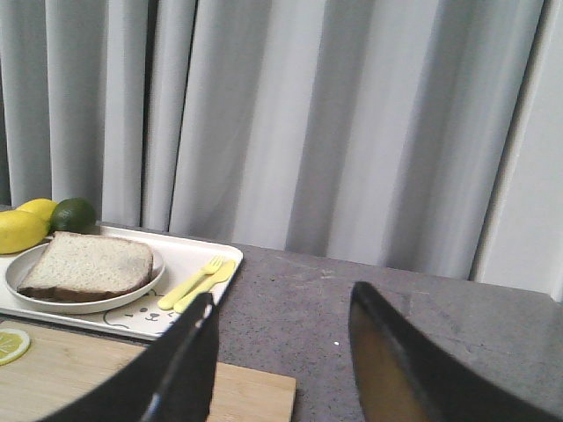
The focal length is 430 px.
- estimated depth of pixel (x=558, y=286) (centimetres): 71.7
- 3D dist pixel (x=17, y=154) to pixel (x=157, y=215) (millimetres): 290
